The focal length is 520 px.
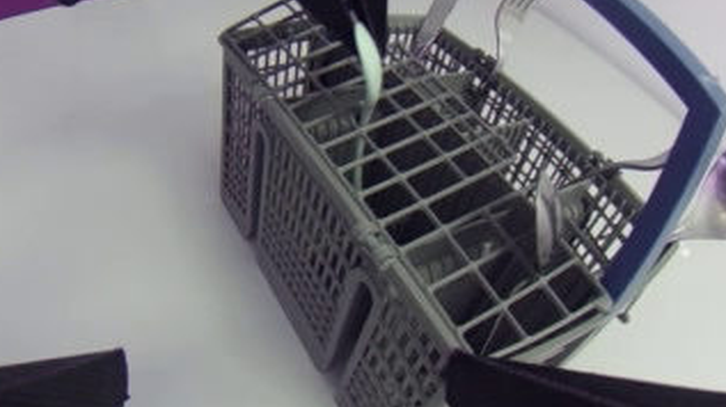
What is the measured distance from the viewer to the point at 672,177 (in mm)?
145

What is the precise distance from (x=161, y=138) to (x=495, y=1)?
598 mm

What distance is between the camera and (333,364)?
0.832 feet

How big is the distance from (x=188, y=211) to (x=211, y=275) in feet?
0.180

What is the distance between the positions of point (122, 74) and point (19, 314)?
0.260m

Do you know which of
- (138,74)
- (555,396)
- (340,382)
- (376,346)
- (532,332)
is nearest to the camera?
(555,396)

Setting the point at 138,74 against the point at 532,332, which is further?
the point at 138,74

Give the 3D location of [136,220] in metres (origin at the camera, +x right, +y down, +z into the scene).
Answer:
(-0.145, 0.010, 0.313)

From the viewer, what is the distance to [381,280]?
0.187m

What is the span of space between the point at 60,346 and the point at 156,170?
0.150 meters

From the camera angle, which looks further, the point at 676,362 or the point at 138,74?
the point at 138,74

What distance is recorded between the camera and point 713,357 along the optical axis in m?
0.335

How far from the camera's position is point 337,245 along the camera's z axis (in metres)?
0.213

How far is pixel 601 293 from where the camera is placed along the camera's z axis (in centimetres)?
17.3

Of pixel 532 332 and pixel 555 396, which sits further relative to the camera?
pixel 532 332

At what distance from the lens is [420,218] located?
7.68 inches

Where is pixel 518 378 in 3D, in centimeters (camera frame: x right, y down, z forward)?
(2.5, 2.7, 7.7)

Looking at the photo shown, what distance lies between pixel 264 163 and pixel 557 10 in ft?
2.277

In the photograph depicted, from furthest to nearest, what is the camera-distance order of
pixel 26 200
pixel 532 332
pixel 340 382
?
pixel 26 200
pixel 340 382
pixel 532 332

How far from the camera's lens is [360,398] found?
0.232 metres

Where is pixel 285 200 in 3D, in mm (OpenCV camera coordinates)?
(-37, -2, 246)

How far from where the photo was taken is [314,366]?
0.881 ft

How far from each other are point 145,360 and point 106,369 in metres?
0.183
